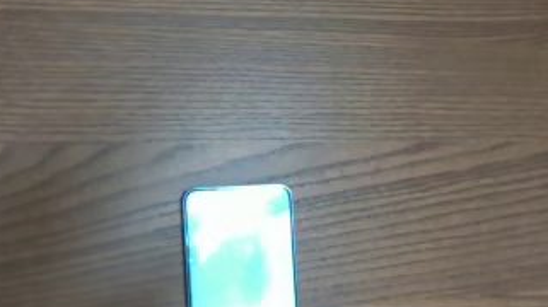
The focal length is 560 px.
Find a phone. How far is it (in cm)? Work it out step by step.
Position in the image: (236, 217)
Opposite edges: (189, 306), (296, 300)
Size in pixels = √((296 - 189)² + (306 - 300)²) = 107 px
Actual size ≈ 7.4 cm
Distance from the camera = focal length × actual size / size in pixels = 560 × 7.4 / 107 = 38.7 cm
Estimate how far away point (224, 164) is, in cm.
38.8
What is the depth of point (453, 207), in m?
0.426
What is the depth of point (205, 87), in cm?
38.8
